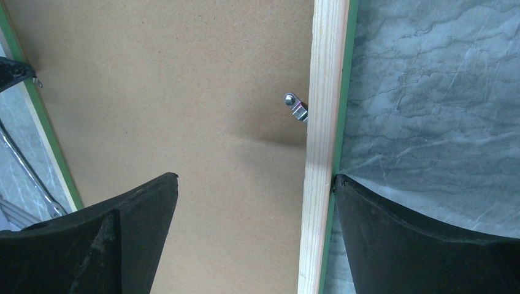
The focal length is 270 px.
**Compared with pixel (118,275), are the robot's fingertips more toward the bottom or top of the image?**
Top

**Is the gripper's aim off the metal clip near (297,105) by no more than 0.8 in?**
Nope

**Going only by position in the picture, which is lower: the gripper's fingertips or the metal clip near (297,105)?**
The gripper's fingertips

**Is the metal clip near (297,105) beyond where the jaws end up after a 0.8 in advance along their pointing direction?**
Yep

